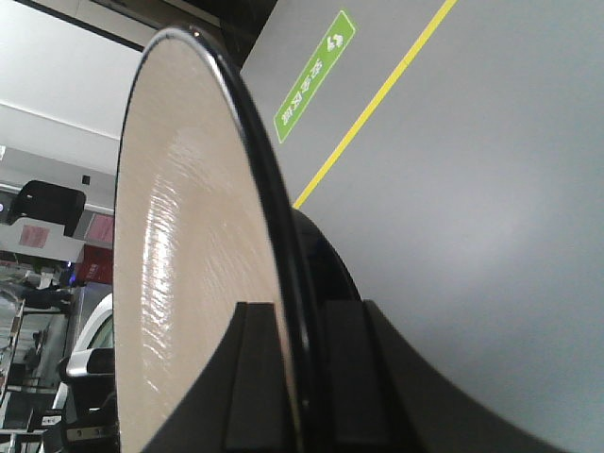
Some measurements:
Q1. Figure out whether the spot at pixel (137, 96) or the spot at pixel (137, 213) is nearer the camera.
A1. The spot at pixel (137, 96).

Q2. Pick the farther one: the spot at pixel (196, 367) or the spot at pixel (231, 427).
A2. The spot at pixel (196, 367).

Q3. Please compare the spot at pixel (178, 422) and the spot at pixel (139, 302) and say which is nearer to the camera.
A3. The spot at pixel (178, 422).

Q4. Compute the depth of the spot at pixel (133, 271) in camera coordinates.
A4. 241 millimetres.

